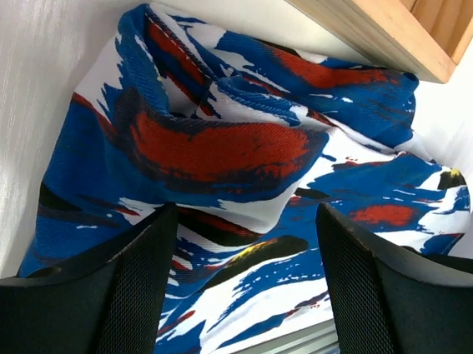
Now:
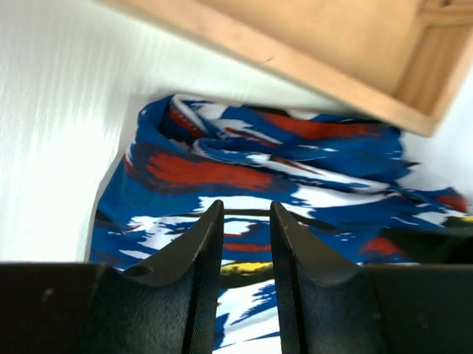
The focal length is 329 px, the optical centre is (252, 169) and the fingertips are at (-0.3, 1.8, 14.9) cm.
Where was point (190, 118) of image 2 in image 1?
[181, 41]
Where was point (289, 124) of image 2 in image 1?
[299, 66]
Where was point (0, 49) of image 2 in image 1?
out of view
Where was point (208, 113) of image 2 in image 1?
[202, 37]
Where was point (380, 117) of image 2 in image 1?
[406, 55]
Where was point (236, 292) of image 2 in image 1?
[215, 291]
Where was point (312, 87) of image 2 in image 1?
[343, 0]
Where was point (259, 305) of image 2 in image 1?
[238, 298]
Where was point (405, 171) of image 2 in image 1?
[410, 131]
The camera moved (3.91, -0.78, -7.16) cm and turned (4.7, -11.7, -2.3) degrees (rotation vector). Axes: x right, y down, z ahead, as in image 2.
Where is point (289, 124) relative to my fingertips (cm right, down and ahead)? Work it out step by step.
Match in image 1: (299, 66)
Lens distortion: small
Corrected for the turn = (299, 66) rotated by (-4.7, 11.7, 2.3) degrees = (373, 94)
Shift in x = 373 - 289 = 84 px
Pixels from centre = 373 - 252 = 121 px
Depth = (focal length * move right - pixels from centre * move ahead) / shift = (329 * 3.91 - 121 * (-7.16)) / 84 = (1286.39 - (-866.36)) / 84 = 2152.75 / 84 = 25.6 cm
Right of the camera = (x - centre x) * depth / focal length = (289 - 252) * 25.6 / 329 = 2.9 cm
Down from the camera = (y - centre y) * depth / focal length = (124 - 169) * 25.6 / 329 = -3.5 cm
From the fingertips = (right, down, depth) - fingertips = (2.9, -3.5, 25.6) - (-0.3, 1.8, 14.9) = (3.2, -5.3, 10.7) cm
If I closed now, would that point be between the fingertips? no
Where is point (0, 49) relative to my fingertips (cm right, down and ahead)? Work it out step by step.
Match in image 1: out of view, so can't triangulate
Depth: about 17.9 cm
Right of the camera: about -14.0 cm
Down from the camera: about -6.6 cm
From the fingertips = (right, down, depth) - fingertips = (-14.0, -6.6, 17.9) - (-0.3, 1.8, 14.9) = (-13.7, -8.4, 3.0) cm
If I closed now, would that point be between the fingertips? no
